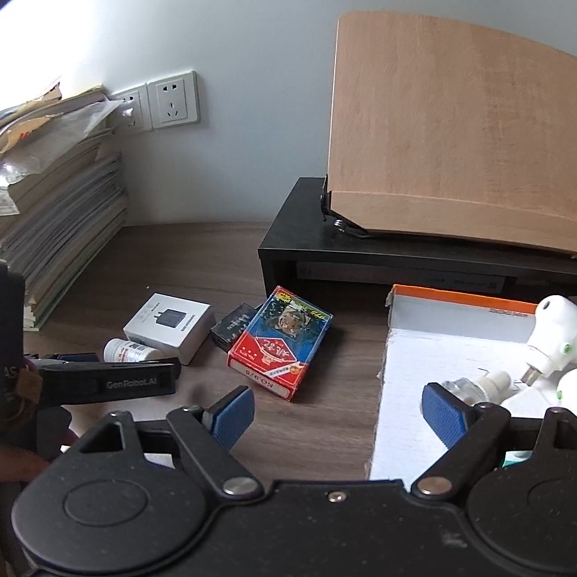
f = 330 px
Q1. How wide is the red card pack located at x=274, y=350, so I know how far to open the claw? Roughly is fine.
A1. 6 cm

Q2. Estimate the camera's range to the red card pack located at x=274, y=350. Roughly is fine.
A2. 26 cm

